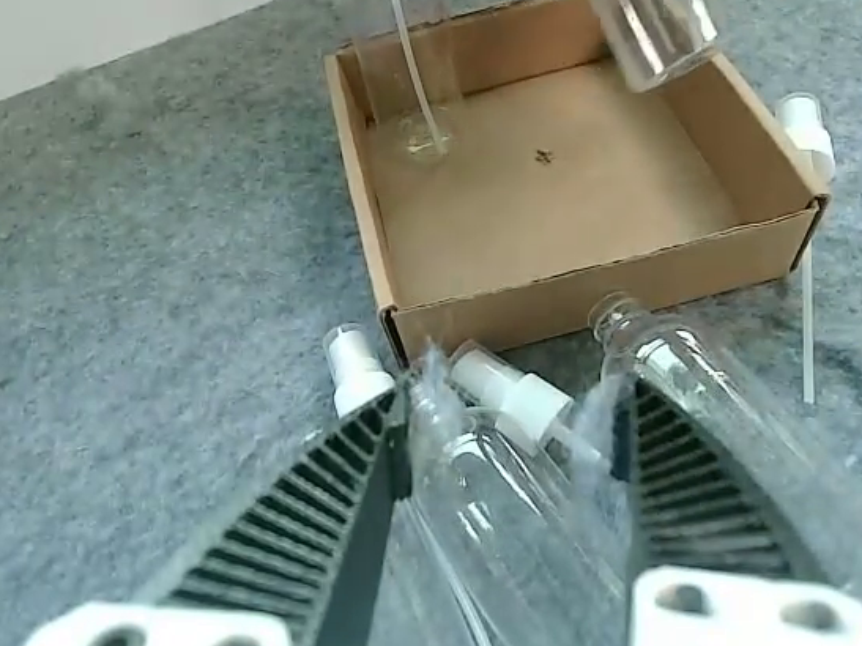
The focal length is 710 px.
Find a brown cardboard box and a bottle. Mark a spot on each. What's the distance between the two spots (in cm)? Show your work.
Brown cardboard box: pixel (580, 188), depth ≈ 30.4 cm
Bottle: pixel (394, 7), depth ≈ 27.5 cm
Offset across the image ≈ 10.1 cm
Depth offset = 30.4 - 27.5 = 2.9 cm
Total distance = √(offset across the image² + depth offset²) = √(10.1² + 2.9²) = 10.5 cm
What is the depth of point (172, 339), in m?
0.29
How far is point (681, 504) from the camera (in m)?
0.09
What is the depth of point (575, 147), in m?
0.32
